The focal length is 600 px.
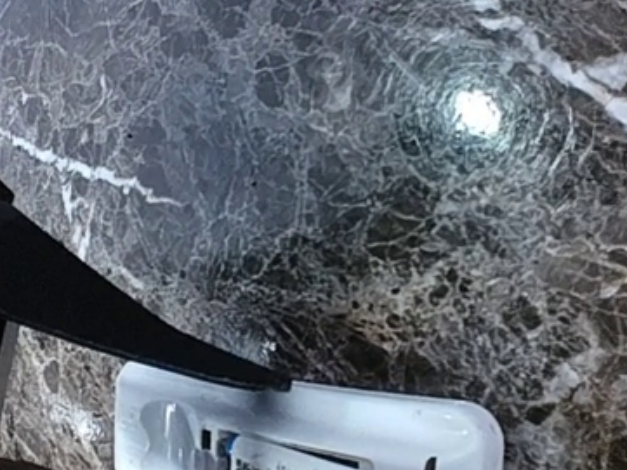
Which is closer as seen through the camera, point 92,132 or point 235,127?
point 235,127

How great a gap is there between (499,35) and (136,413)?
15.1cm

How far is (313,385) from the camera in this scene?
5.49 inches

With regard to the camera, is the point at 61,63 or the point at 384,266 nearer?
the point at 384,266

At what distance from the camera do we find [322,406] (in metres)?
0.135

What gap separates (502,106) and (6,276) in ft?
0.372

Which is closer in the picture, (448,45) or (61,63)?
(448,45)

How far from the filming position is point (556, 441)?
11.7cm

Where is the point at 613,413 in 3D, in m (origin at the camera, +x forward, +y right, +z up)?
(0.110, 0.062, -0.038)

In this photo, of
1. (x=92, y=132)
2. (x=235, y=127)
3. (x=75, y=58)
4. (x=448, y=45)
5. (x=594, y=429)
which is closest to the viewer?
(x=594, y=429)

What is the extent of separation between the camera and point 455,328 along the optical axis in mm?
135

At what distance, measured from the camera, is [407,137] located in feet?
0.486

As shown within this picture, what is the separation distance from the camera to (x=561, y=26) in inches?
4.87

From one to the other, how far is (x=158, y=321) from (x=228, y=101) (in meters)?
0.096

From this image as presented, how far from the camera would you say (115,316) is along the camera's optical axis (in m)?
0.115

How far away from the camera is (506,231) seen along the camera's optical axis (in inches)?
5.08

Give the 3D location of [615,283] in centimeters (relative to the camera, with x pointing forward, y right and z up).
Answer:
(11.3, 6.3, -1.1)

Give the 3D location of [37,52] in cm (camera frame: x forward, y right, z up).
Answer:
(30.8, -16.1, 10.3)

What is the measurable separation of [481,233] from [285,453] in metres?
0.069

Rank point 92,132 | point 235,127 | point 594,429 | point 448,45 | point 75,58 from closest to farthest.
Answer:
point 594,429 → point 448,45 → point 235,127 → point 92,132 → point 75,58

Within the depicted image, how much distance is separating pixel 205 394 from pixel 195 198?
69 millimetres

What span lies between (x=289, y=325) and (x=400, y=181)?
52mm

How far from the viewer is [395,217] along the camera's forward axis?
148 millimetres
